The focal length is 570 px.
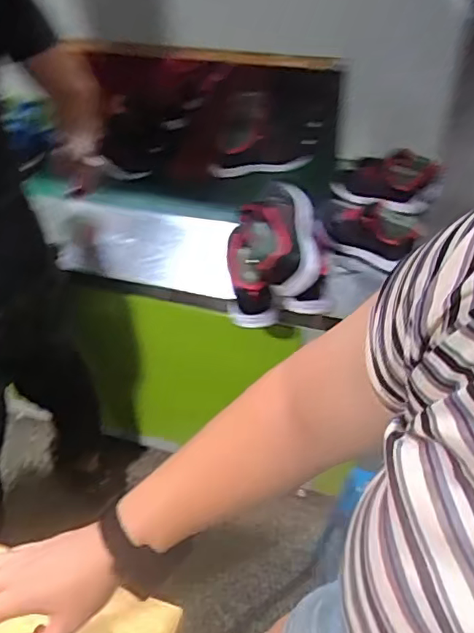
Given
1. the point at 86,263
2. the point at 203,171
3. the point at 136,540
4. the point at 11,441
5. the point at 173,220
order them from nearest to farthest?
the point at 136,540 < the point at 86,263 < the point at 173,220 < the point at 203,171 < the point at 11,441

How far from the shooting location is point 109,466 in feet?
5.296

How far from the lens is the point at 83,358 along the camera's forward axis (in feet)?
4.244

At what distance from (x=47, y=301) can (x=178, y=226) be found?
38.2cm

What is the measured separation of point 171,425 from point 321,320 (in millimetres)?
634

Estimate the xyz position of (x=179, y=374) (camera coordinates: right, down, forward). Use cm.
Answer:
(-14.6, 14.5, 142.6)

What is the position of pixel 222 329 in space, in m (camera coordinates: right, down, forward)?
(-0.034, 0.031, 1.352)

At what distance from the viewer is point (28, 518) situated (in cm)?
143.7

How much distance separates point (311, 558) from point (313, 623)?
92.8cm

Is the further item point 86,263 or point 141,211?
point 141,211

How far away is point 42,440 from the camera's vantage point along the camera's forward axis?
70.20 inches

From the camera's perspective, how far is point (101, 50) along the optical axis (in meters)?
1.550

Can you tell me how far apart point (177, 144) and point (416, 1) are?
2.335 ft

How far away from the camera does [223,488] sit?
0.471 m

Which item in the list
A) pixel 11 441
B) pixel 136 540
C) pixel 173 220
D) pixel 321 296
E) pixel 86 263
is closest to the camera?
pixel 136 540

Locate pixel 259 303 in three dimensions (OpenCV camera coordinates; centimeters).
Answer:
(4.2, -2.4, 103.3)

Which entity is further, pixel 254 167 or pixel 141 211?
pixel 254 167

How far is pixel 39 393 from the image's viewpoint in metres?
1.304

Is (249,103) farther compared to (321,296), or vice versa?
(249,103)

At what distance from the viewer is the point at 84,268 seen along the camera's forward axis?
123.9cm

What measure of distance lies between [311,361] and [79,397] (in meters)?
1.040

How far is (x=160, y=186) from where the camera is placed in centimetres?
152.2

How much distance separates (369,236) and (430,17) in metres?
0.580
